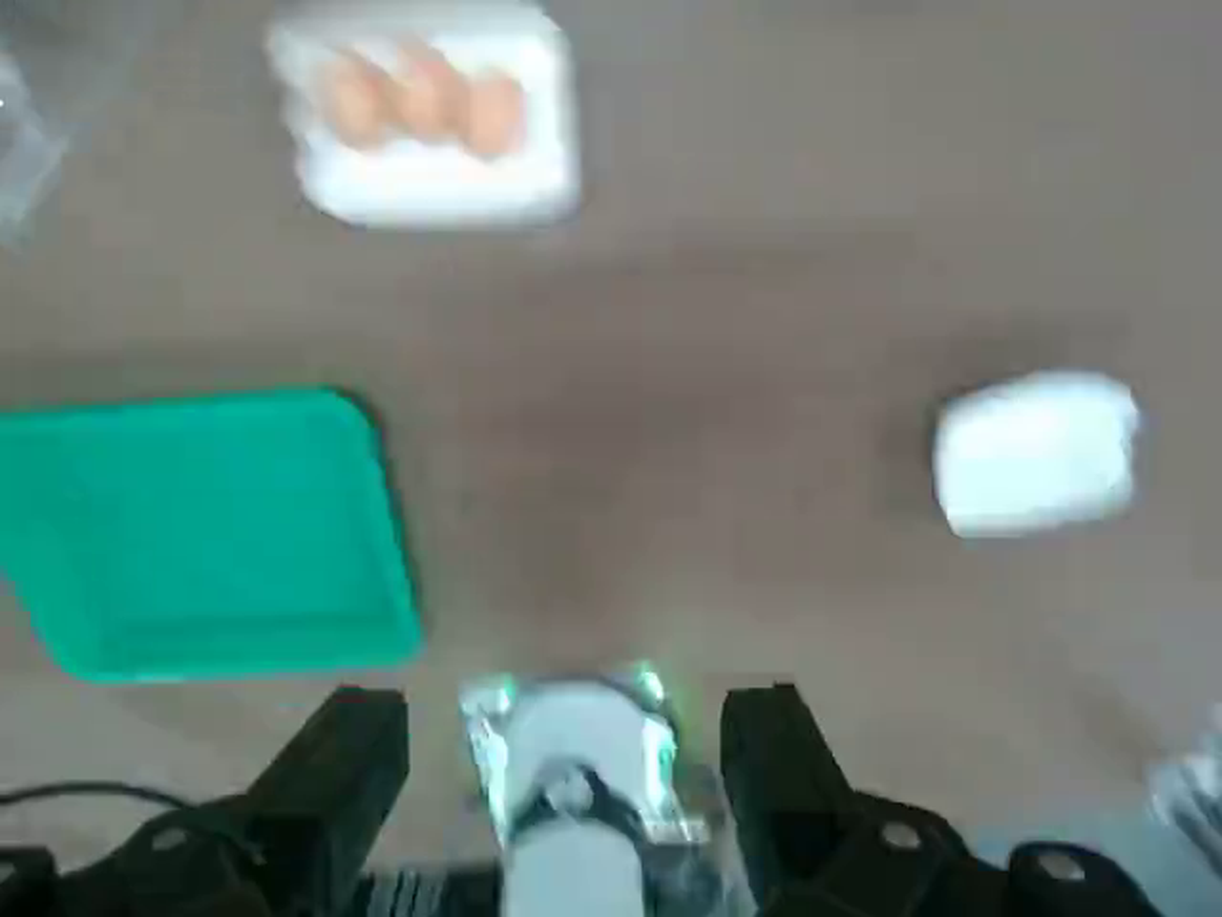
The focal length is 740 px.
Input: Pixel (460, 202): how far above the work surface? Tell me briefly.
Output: Pixel (460, 202) is 1.6 cm above the work surface.
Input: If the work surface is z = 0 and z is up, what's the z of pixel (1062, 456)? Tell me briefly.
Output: Measured up from the work surface, pixel (1062, 456) is at 3.1 cm.
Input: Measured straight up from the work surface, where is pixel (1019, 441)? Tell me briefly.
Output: Measured up from the work surface, pixel (1019, 441) is at 3.2 cm.
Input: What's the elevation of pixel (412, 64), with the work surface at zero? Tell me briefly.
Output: Measured up from the work surface, pixel (412, 64) is at 2.3 cm.
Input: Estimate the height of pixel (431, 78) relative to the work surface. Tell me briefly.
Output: Measured up from the work surface, pixel (431, 78) is at 3.1 cm.
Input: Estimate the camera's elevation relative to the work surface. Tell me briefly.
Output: The lens's height over the work surface is 54.5 cm.
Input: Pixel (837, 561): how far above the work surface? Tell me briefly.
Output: Pixel (837, 561) is 0.0 cm above the work surface.
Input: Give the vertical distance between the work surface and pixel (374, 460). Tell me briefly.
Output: Pixel (374, 460) is 1.8 cm above the work surface.
